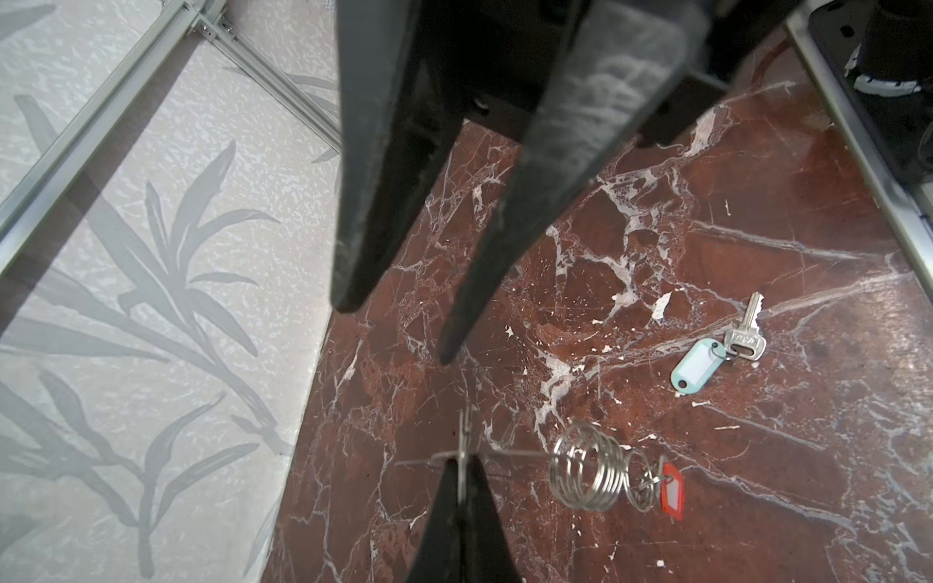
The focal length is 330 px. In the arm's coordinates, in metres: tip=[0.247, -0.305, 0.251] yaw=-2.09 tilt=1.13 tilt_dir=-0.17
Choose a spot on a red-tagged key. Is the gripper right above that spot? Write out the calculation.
Red-tagged key: pixel (672, 480)
Spot straight below the gripper: (641, 494)
Offset right in the picture ≈ 0.025 m
Offset up in the picture ≈ 0.009 m
Picture right, in the arm's axes = (cos(yaw), sin(yaw)) = (cos(-2.09), sin(-2.09)) = (-0.496, -0.868)
Picture up, in the arm's axes = (-sin(yaw), cos(yaw)) = (0.868, -0.496)
Move = offset right × picture right + offset up × picture up = 0.025 × (-0.496, -0.868) + 0.009 × (0.868, -0.496) = (-0.005, -0.026) m
New position = tip + move = (0.247, -0.305) + (-0.005, -0.026) = (0.242, -0.331) m
Distance to move = √((-0.005)² + (-0.026)²) = 0.026 m
Lined up (within 0.02 m)? 0.026 ≥ 0.02, so no
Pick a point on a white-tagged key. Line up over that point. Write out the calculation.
White-tagged key: pixel (743, 338)
Spot straight below the gripper: (641, 494)
Offset right in the picture ≈ 0.103 m
Offset up in the picture ≈ 0.098 m
Picture right, in the arm's axes = (cos(yaw), sin(yaw)) = (cos(-2.09), sin(-2.09)) = (-0.496, -0.868)
Picture up, in the arm's axes = (-sin(yaw), cos(yaw)) = (0.868, -0.496)
Move = offset right × picture right + offset up × picture up = 0.103 × (-0.496, -0.868) + 0.098 × (0.868, -0.496) = (0.034, -0.138) m
New position = tip + move = (0.247, -0.305) + (0.034, -0.138) = (0.281, -0.443) m
Distance to move = √(0.034² + (-0.138)²) = 0.142 m
Lined up before the move (within 0.02 m)? 0.142 ≥ 0.02, so no
